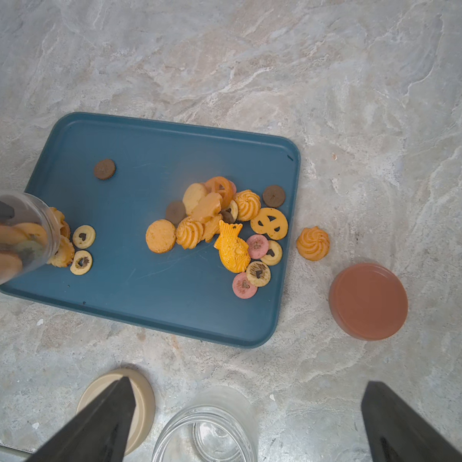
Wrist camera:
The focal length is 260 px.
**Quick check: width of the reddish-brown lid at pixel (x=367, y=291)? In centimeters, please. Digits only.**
8.7

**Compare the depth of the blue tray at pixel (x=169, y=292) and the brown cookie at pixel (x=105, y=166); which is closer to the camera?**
blue tray

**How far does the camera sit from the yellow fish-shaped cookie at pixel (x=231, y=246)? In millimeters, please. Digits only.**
312

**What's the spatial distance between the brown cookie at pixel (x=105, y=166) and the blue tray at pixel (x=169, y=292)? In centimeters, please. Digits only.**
20.6

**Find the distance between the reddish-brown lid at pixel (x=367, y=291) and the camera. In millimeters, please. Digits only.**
298

